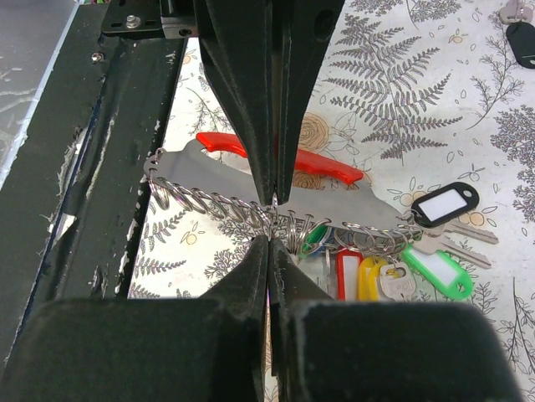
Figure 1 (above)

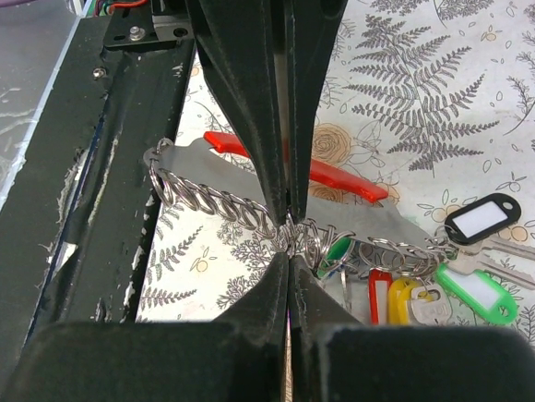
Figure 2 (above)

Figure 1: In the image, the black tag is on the right.
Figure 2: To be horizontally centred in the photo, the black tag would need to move left.
